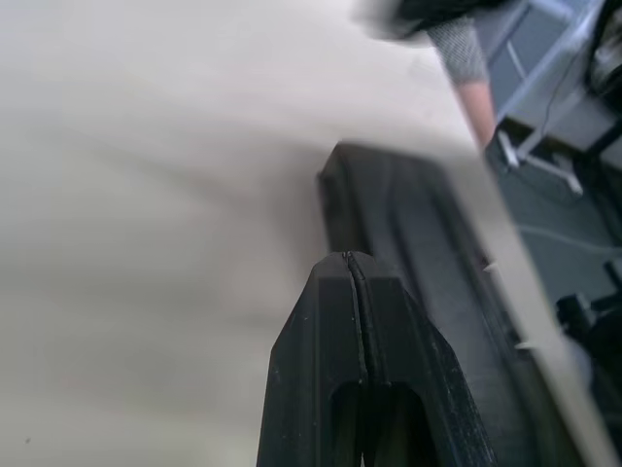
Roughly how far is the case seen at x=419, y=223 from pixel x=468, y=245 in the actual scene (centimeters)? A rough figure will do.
approx 3 centimeters
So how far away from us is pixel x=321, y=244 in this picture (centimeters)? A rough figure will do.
That's 20 centimeters.
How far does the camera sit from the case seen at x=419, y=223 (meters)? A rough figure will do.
Approximately 0.20 meters.
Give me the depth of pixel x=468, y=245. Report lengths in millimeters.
Somewhere near 205 millimeters.
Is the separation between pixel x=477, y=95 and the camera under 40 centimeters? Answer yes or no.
No
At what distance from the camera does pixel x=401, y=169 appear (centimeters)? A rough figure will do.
Its depth is about 22 centimeters.
